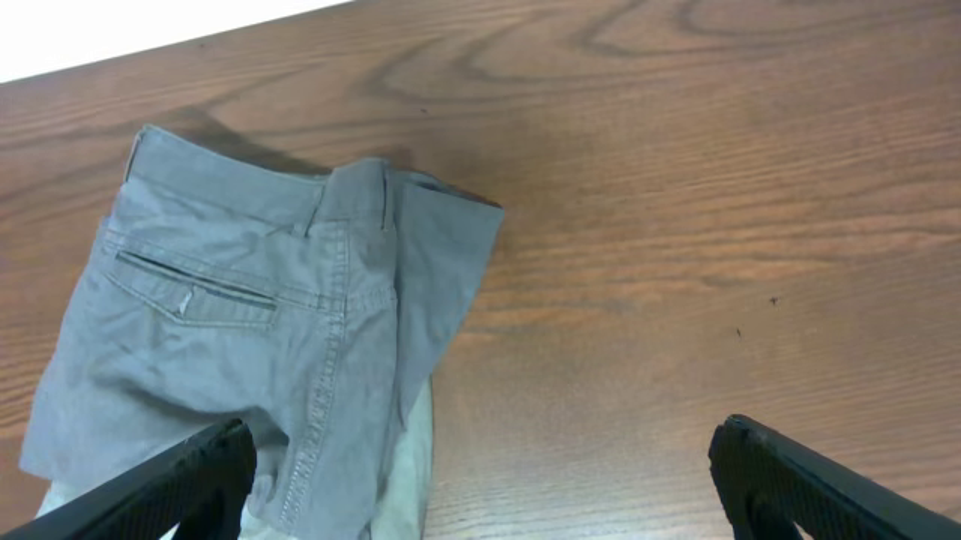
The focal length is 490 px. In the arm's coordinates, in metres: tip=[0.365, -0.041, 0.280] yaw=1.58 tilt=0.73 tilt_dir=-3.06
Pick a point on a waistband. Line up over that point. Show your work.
Waistband: at (286, 200)
Spot straight below the gripper: (507, 415)
Error right in the picture ≈ -0.162 m
Error up in the picture ≈ 0.152 m
Picture right, in the arm's axes = (cos(yaw), sin(yaw)) = (cos(1.58), sin(1.58)) = (-0.009, 1.000)
Picture up, in the arm's axes = (-sin(yaw), cos(yaw)) = (-1.000, -0.009)
Move = error right · picture right + error up · picture up = -0.162 · (-0.009, 1.000) + 0.152 · (-1.000, -0.009) = (-0.151, -0.163) m
Goal = tip + move = (0.365, -0.041) + (-0.151, -0.163) = (0.214, -0.204) m
Distance to move = √((-0.151)² + (-0.163)²) = 0.222 m
Lined up to begin with (within 0.02 m)? 0.222 ≥ 0.02, so no
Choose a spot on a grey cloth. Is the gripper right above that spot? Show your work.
Grey cloth: at (278, 285)
Spot straight below the gripper: (507, 415)
Error right in the picture ≈ -0.151 m
Error up in the picture ≈ 0.083 m
Picture right, in the arm's axes = (cos(yaw), sin(yaw)) = (cos(1.58), sin(1.58)) = (-0.009, 1.000)
Picture up, in the arm's axes = (-sin(yaw), cos(yaw)) = (-1.000, -0.009)
Move = error right · picture right + error up · picture up = -0.151 · (-0.009, 1.000) + 0.083 · (-1.000, -0.009) = (-0.082, -0.152) m
Goal = tip + move = (0.365, -0.041) + (-0.082, -0.152) = (0.283, -0.193) m
Distance to move = √((-0.082)² + (-0.152)²) = 0.173 m
Lined up (within 0.02 m)? 0.173 ≥ 0.02, so no
